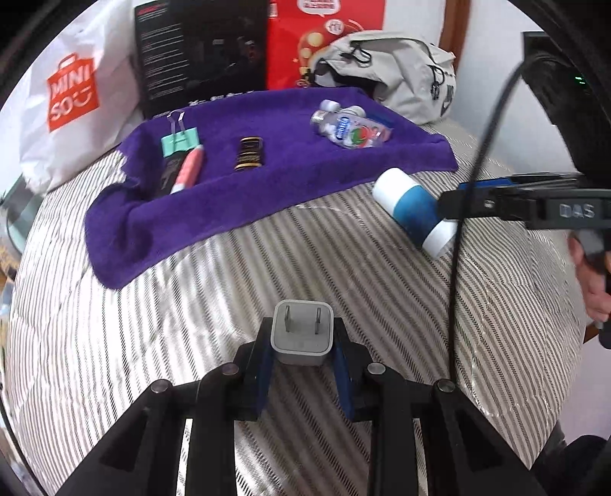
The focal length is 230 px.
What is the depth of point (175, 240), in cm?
14.7
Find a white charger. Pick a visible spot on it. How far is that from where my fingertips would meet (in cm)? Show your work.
Where the fingertips would meet: pixel (301, 325), depth: about 13.1 cm
White charger: pixel (302, 327), depth: about 10.1 cm
Forward = object depth - fingertip depth = 10.1 - 13.1 = -3.0 cm
Right of the fingertips: about 0.0 cm
Down from the fingertips: about -0.7 cm
Distance = sqrt(forward^2 + right^2 + down^2) = sqrt((-3.0)^2 + 0.0^2 + (-0.7)^2) = 3.1 cm
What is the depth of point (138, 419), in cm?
4.8
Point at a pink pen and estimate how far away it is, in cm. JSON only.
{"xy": [191, 166], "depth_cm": 18.0}
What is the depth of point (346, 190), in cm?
19.7
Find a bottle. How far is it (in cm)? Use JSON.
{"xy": [348, 129], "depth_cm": 21.4}
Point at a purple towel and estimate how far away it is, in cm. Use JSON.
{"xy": [130, 231], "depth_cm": 12.1}
